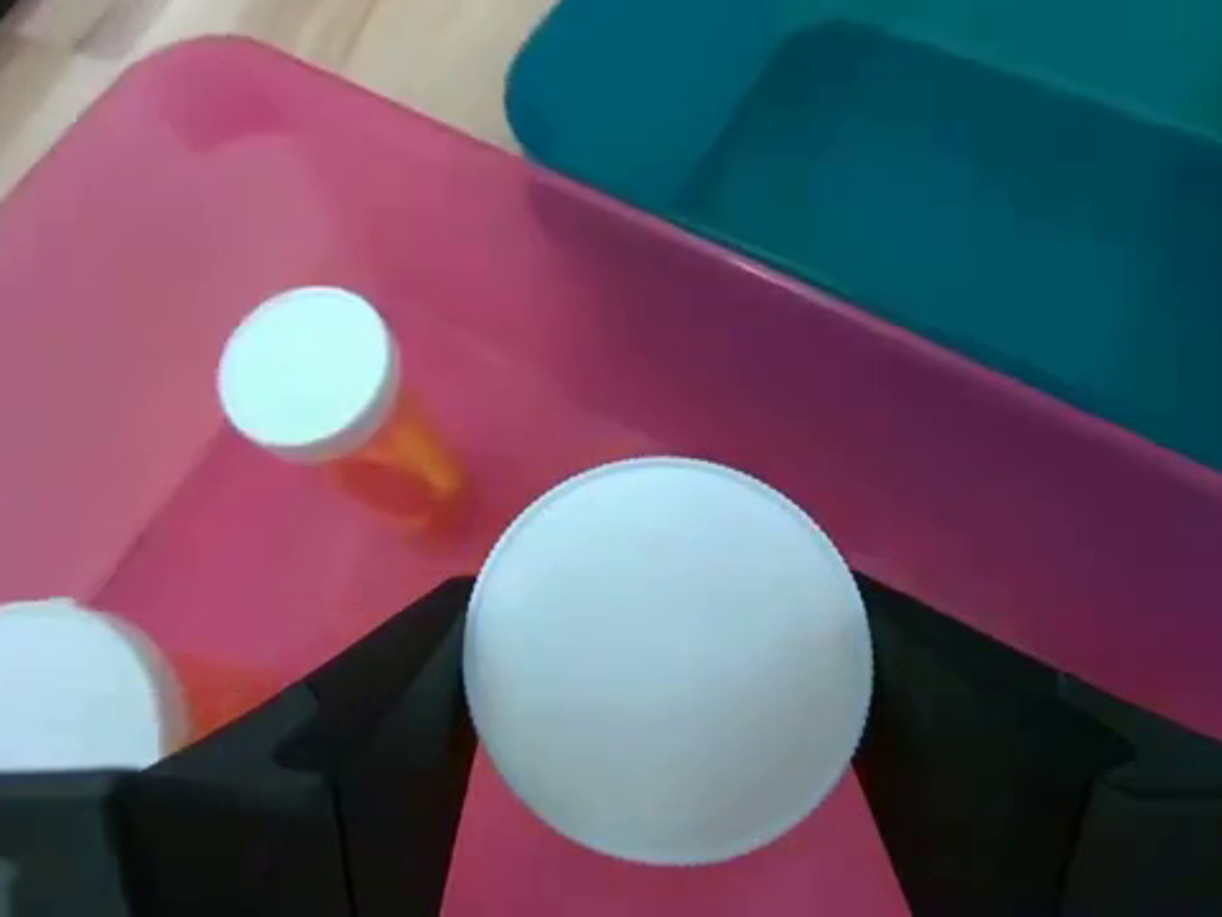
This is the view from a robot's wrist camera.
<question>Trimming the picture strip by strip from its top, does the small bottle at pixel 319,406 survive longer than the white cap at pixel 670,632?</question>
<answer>no</answer>
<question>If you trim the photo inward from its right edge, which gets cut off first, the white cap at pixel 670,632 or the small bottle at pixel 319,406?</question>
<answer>the white cap</answer>
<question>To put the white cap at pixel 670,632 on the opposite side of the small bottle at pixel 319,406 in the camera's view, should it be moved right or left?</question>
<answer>left</answer>
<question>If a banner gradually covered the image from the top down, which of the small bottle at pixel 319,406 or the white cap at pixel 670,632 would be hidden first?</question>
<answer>the small bottle</answer>
